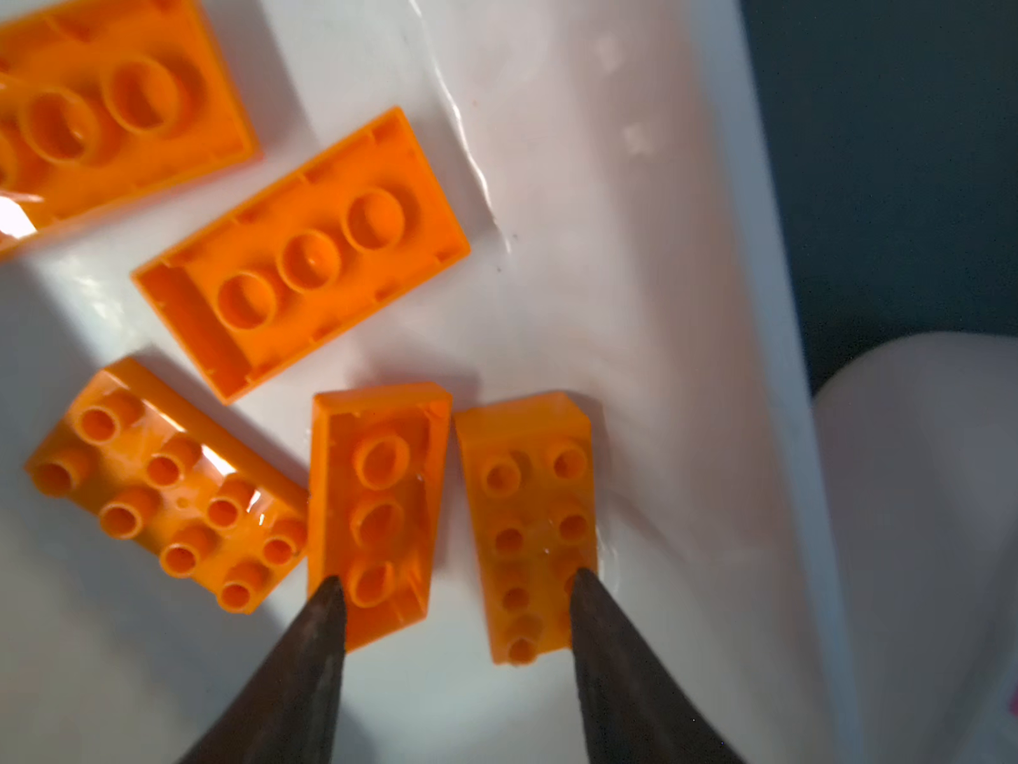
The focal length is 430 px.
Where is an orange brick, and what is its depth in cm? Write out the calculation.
Pixel: (176, 489)
Opposite edges: (138, 544), (225, 430)
Span in the image = sqrt((225 - 138)^2 + (544 - 430)^2) = 143 px
Real span: about 3.4 cm
Distance = focal length * real span / span in the image = 430 * 3.4 / 143 = 10.2 cm
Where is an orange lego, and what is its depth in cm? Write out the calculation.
Pixel: (346, 234)
Opposite edges: (178, 339), (434, 179)
Span in the image = sqrt((434 - 178)^2 + (339 - 179)^2) = 302 px
Real span: about 6.3 cm
Distance = focal length * real span / span in the image = 430 * 6.3 / 302 = 9.0 cm
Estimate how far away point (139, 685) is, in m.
0.12
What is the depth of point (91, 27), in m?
0.08
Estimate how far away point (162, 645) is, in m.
0.12
